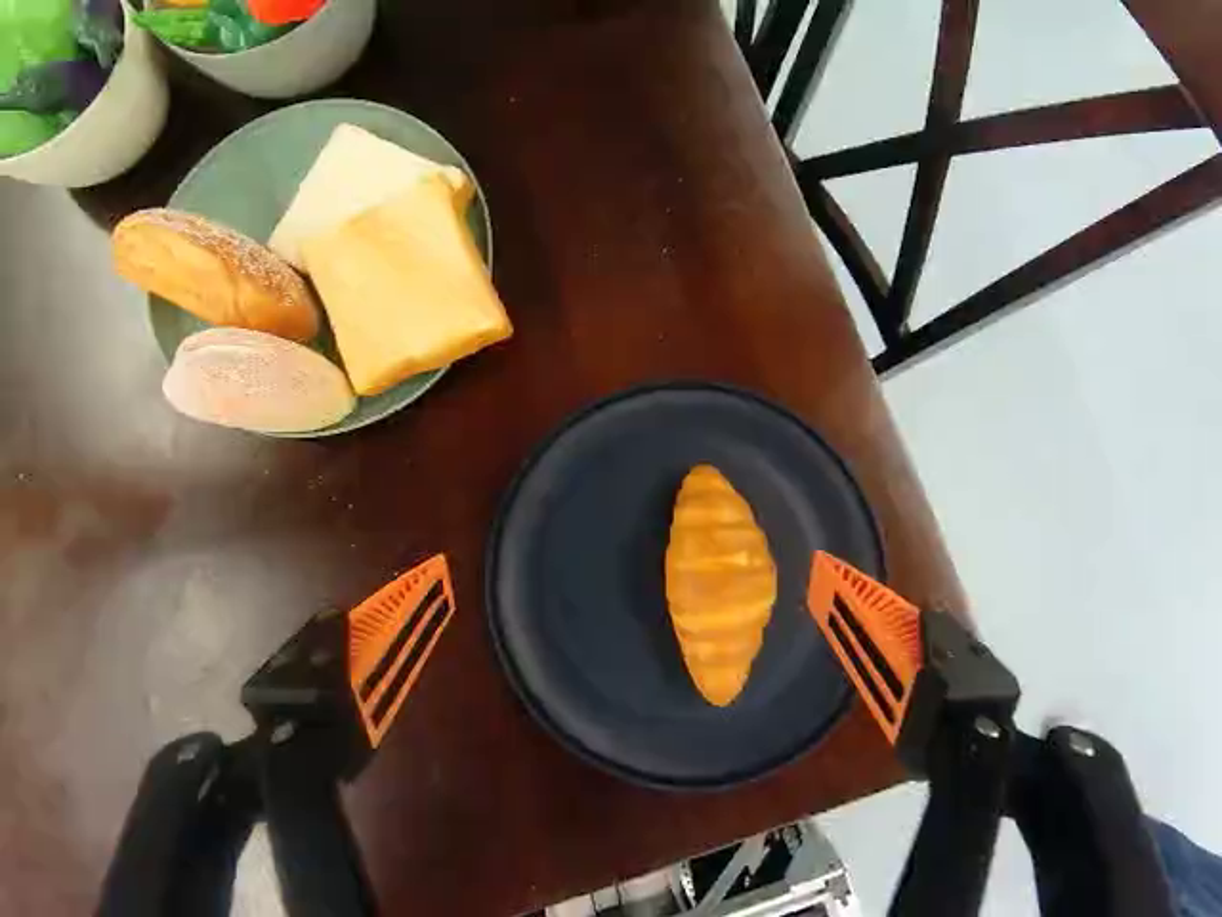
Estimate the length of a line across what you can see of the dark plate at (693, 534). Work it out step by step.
Actual span ≈ 26.0 cm
Opposite edges: (626, 779), (733, 388)
Apparent span = √((733 − 626)² + (779 − 388)²) = 405 px
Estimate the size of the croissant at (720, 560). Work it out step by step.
Actual span ≈ 14.2 cm
Opposite edges: (720, 472), (720, 705)
Apparent span = 705 − 472 = 233 px
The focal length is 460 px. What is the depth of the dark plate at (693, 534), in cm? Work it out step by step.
Distance from the camera = focal length × actual span ÷ apparent span = 460 × 26.0 ÷ 405 = 29.5 cm
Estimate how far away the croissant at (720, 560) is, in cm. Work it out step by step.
Distance from the camera = focal length × actual span ÷ apparent span = 460 × 14.2 ÷ 233 = 28.0 cm
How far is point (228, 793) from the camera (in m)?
0.100
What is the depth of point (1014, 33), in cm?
110.0
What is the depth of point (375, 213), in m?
0.300
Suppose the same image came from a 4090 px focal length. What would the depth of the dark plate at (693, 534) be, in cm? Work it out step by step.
Distance from the camera = focal length × actual span ÷ apparent span = 4090 × 26.0 ÷ 405 = 262.6 cm
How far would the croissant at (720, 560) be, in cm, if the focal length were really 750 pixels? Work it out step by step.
Distance from the camera = focal length × actual span ÷ apparent span = 750 × 14.2 ÷ 233 = 45.7 cm
